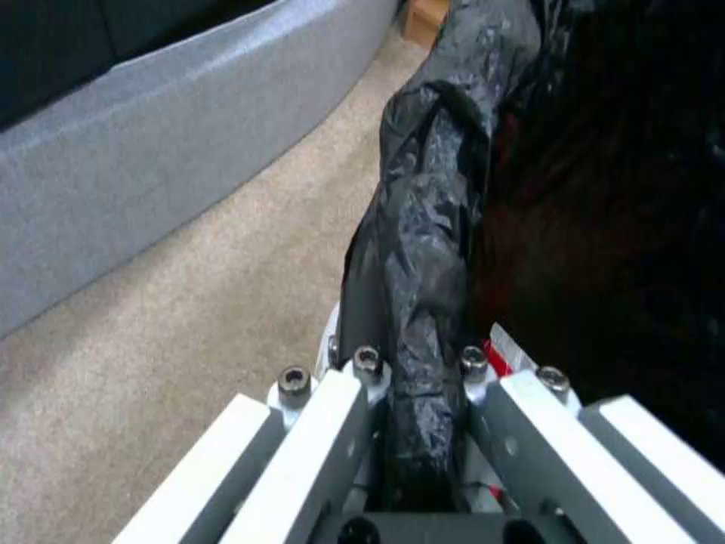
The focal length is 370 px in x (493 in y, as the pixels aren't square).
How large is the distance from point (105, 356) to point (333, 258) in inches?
12.11

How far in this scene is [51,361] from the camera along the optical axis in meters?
0.42

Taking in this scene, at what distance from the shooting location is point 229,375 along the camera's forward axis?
1.494 feet

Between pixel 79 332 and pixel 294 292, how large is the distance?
26.4 centimetres

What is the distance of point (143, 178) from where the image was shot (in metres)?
0.45

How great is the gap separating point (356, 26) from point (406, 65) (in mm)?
218

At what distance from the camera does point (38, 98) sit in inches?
13.44

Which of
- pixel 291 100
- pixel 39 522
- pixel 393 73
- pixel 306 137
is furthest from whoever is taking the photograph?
pixel 393 73

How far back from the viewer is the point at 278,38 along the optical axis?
51.1 centimetres

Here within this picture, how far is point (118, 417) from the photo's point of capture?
0.41 metres

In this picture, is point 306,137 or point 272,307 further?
point 306,137

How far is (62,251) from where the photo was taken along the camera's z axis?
1.372 ft

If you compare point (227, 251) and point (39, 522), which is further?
point (227, 251)

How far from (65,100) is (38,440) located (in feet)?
0.87

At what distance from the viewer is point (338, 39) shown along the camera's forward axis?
0.63 metres

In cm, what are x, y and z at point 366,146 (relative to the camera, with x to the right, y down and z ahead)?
(0.8, -17.9, 70.2)

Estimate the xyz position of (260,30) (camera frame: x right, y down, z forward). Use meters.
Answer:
(-0.139, -0.245, 0.497)
